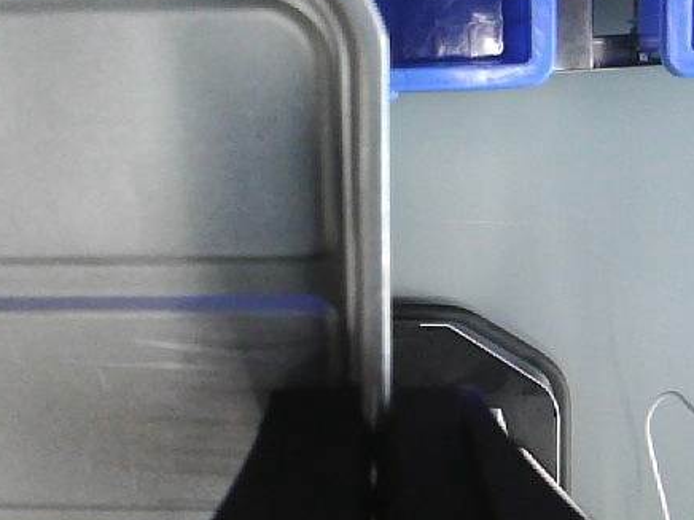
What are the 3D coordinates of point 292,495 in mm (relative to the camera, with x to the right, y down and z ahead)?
(-6, 28, 95)

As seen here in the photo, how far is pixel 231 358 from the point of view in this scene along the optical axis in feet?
0.420

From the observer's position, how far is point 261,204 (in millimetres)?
120

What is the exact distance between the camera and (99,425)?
13.4cm

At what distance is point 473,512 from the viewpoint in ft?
0.305

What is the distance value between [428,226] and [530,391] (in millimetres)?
239

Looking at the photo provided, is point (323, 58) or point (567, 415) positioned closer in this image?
point (323, 58)

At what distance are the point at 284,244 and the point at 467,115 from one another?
2.960 feet

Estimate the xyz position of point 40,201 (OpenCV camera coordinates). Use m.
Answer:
(-0.047, -0.009, 0.124)

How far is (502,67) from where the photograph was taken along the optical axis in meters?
0.560

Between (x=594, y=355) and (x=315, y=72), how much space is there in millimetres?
912

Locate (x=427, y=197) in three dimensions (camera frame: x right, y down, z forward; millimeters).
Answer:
(103, -80, 1006)

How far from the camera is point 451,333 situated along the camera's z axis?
1.023m

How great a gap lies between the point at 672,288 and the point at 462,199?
280mm

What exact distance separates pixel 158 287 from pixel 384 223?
0.122 feet

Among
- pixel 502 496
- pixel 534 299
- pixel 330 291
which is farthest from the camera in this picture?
pixel 534 299

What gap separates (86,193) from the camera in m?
0.122

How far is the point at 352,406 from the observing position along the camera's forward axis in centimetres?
11.5

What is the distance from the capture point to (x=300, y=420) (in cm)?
11.2

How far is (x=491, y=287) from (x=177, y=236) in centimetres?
88.8

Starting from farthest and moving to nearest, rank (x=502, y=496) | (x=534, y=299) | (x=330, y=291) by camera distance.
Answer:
(x=534, y=299), (x=330, y=291), (x=502, y=496)

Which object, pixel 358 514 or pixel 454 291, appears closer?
pixel 358 514

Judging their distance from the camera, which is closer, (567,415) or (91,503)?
(91,503)
